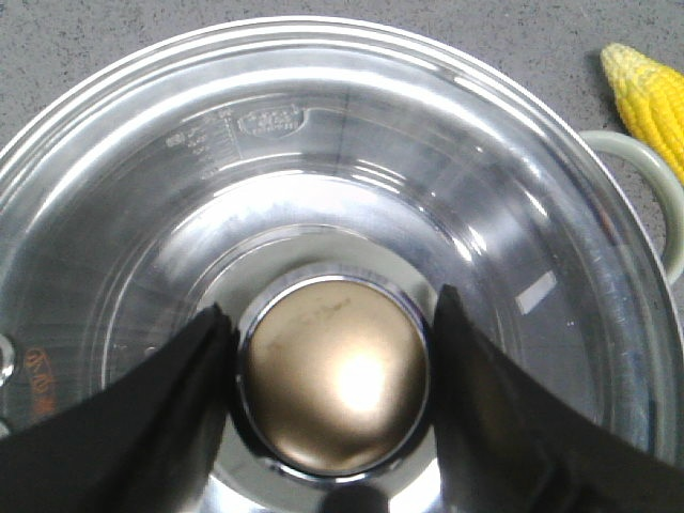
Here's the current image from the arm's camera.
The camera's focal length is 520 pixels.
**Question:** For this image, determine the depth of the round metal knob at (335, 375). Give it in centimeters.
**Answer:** It's roughly 10.5 cm from the lens.

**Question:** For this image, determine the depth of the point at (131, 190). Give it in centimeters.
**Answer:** It's roughly 19.0 cm from the lens.

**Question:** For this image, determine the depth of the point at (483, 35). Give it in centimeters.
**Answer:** It's roughly 36.0 cm from the lens.

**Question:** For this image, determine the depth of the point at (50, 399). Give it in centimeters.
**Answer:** It's roughly 17.9 cm from the lens.

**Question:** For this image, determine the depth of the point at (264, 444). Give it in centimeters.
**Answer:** It's roughly 10.3 cm from the lens.

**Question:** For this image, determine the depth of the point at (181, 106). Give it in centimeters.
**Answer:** It's roughly 18.2 cm from the lens.

